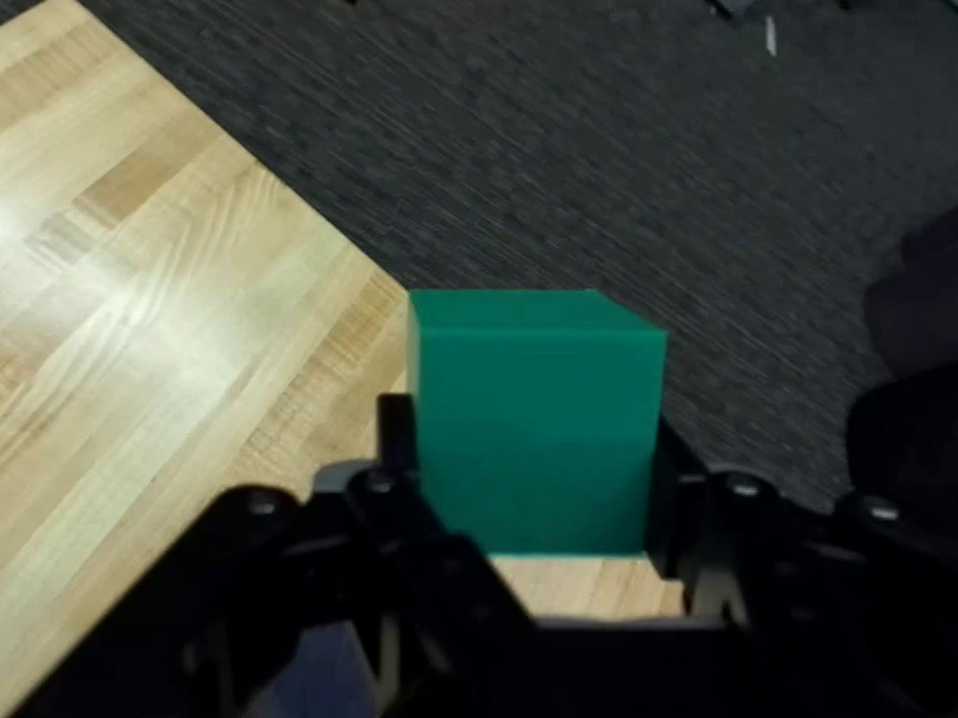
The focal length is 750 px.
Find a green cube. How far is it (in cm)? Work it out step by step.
Location: (532, 363)
Opposite edges: (417, 423), (656, 423)
Size in the image = 656 - 417 = 239 px
Physical size ≈ 4.4 cm
Depth = focal length · physical size / size in the image = 750 · 4.4 / 239 = 13.8 cm
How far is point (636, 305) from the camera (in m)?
1.980
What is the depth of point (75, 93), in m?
0.438
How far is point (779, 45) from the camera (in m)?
2.944
